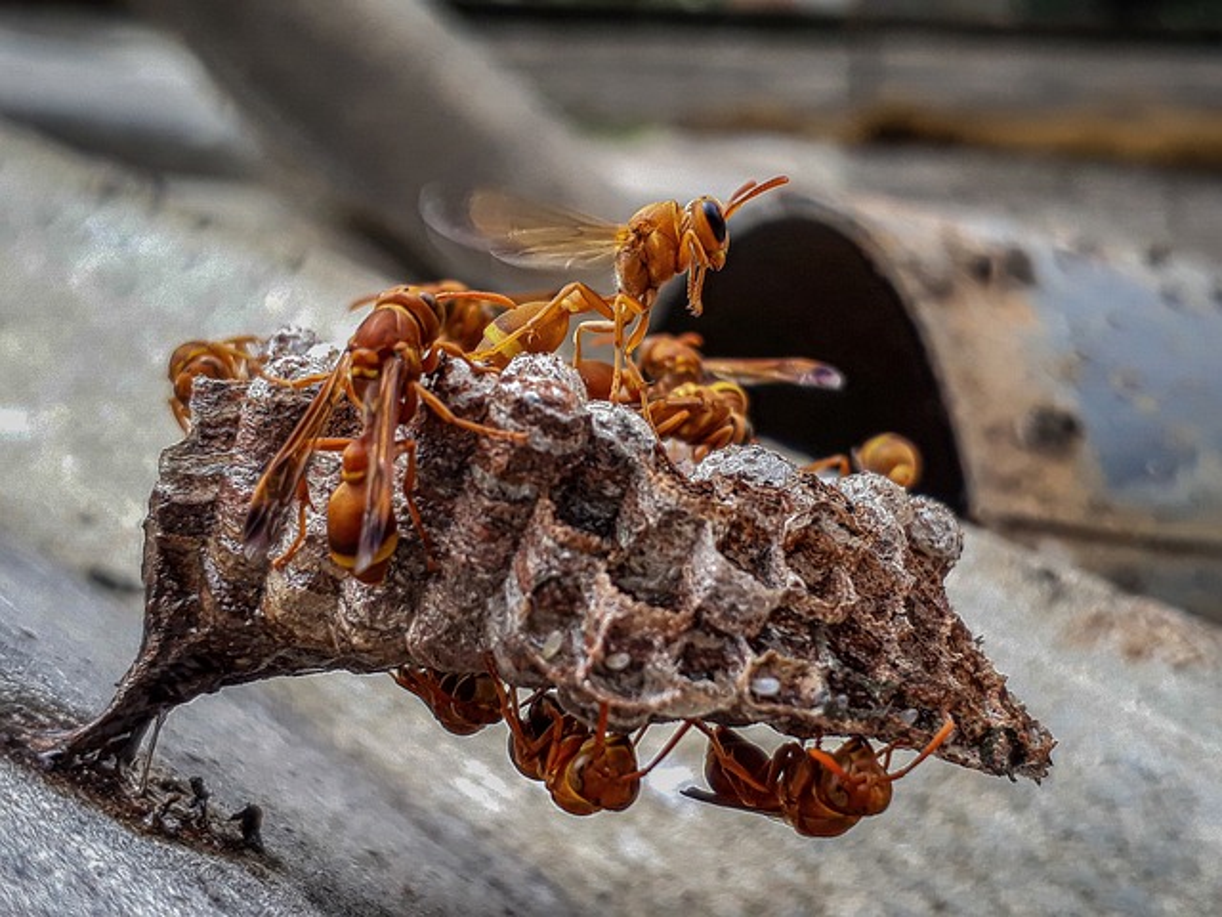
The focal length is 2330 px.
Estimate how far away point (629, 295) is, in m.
0.121
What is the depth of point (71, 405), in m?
0.184
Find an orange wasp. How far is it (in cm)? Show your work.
Position in the image: (592, 249)
Endpoints: (428, 222), (722, 256)
Span in pixels = √((722 − 428)² + (256 − 222)²) = 296 px
Real span ≈ 1.5 cm
Distance = focal length × real span ÷ span in pixels = 2330 × 1.5 ÷ 296 = 11.8 cm
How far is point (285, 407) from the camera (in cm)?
11.6
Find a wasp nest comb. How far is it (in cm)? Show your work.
Position in the image: (571, 577)
Endpoints: (151, 532), (961, 623)
Span in pixels = √((961 − 151)² + (623 − 532)²) = 815 px
Real span ≈ 3.9 cm
Distance = focal length × real span ÷ span in pixels = 2330 × 3.9 ÷ 815 = 11.1 cm
